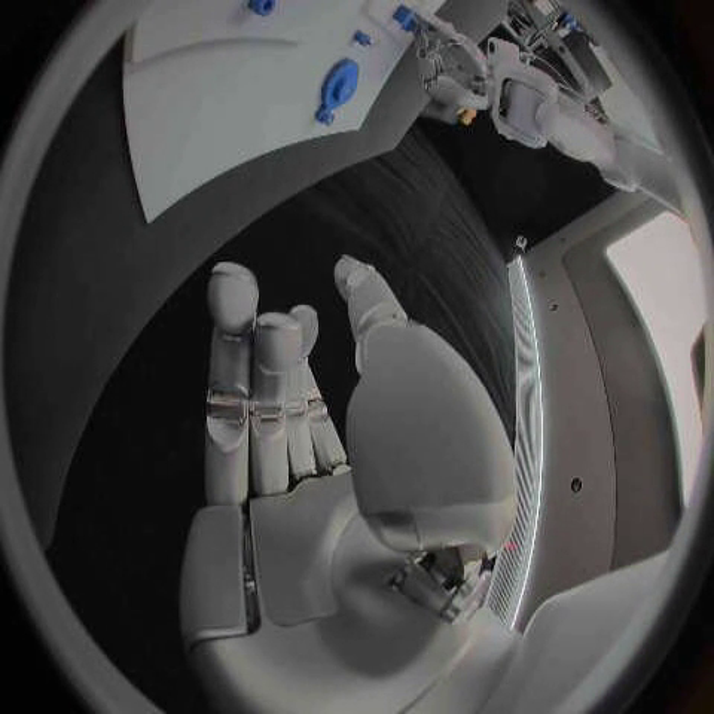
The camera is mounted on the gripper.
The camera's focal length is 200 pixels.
is point (357, 238) closer than 1500 mm to the camera
A: No
B: Yes
B
Camera-to-point (399, 253) range?
A: 1606 mm
B: 649 mm
C: 413 mm
D: 1021 mm
D
Depth estimate for point (296, 208), please.
A: 212 mm
B: 396 mm
C: 738 mm
C
What's the difference between how far point (326, 226) is and how far point (271, 186) is from the camera?
A: 547 mm
B: 367 mm
A
Determine whether point (250, 198) is located at a distance greater than 400 mm from the camera.
A: No
B: Yes
A
Please estimate how far point (296, 208) lies from point (223, 188).
A: 667 mm
B: 1322 mm
C: 170 mm
D: 336 mm
A
I'm wondering how far point (326, 226) is from point (357, 238).
A: 314 mm
B: 81 mm
C: 617 mm
D: 159 mm
D
